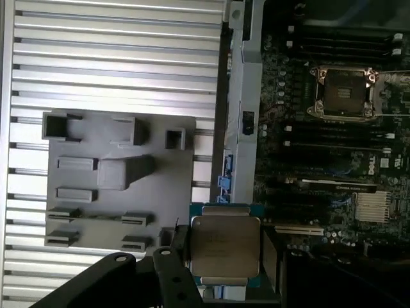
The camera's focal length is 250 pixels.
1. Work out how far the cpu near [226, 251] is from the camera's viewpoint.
About 16 cm.
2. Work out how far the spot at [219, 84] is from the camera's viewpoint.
About 36 cm.
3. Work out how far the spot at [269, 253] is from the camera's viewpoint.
About 14 cm.
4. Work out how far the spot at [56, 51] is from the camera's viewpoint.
About 38 cm.
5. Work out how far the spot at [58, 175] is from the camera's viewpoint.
About 38 cm.
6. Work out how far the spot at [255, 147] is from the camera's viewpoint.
About 21 cm.
